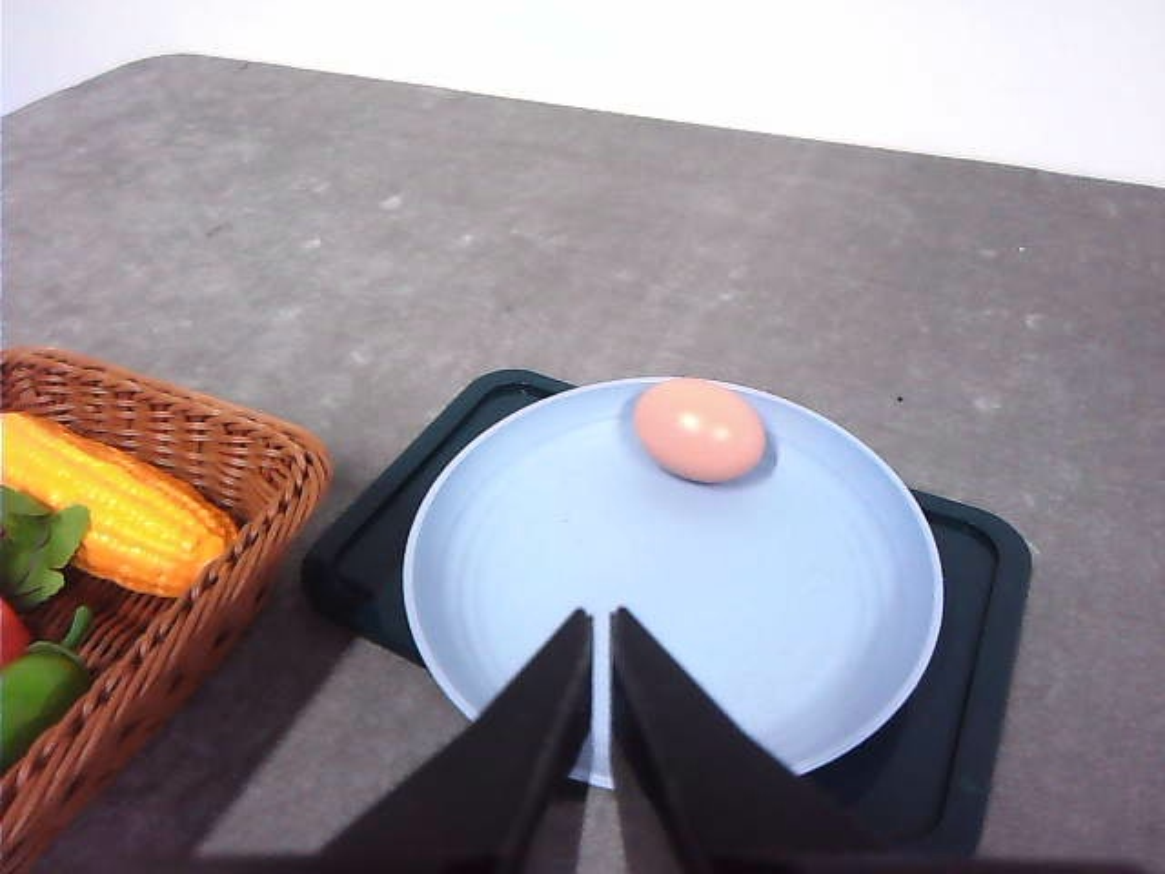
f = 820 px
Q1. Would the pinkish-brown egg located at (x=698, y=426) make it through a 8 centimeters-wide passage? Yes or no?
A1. yes

